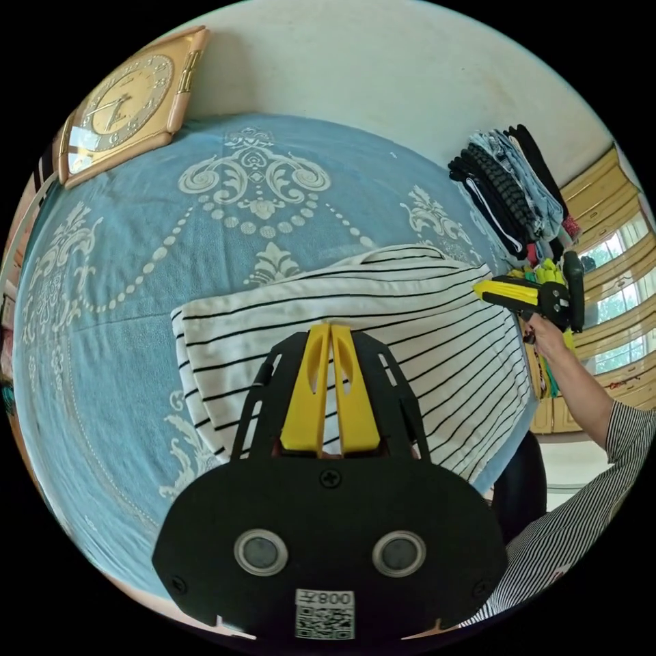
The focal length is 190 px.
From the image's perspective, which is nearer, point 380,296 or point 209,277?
point 209,277

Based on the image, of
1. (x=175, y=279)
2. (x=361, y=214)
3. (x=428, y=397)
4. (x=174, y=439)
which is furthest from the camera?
(x=361, y=214)

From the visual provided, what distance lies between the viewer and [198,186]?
0.642 feet

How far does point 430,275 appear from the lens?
0.282m

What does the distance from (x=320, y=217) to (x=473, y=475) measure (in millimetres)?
491

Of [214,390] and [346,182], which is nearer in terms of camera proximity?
[214,390]

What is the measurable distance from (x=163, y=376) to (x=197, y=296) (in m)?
0.090

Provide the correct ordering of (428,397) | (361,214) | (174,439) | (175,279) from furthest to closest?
1. (361,214)
2. (428,397)
3. (175,279)
4. (174,439)

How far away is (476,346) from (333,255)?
0.299 meters

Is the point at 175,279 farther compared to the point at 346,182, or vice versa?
the point at 346,182

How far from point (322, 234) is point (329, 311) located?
4.73 inches

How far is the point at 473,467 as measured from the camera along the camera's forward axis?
22.5 cm

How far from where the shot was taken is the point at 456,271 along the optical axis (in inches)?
12.59

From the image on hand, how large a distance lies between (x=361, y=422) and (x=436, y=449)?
23.4 centimetres

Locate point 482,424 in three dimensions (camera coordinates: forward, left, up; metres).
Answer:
(0.252, -0.269, -0.158)

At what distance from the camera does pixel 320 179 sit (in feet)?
0.887

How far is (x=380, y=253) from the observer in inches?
10.15

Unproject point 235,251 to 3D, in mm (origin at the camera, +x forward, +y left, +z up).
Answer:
(197, 110, 96)

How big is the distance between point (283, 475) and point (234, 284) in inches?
7.59

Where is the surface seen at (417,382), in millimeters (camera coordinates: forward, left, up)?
(225, -111, -61)

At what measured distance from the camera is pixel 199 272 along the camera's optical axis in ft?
0.581

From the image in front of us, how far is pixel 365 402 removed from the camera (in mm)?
75

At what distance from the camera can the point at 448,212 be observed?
0.411 meters
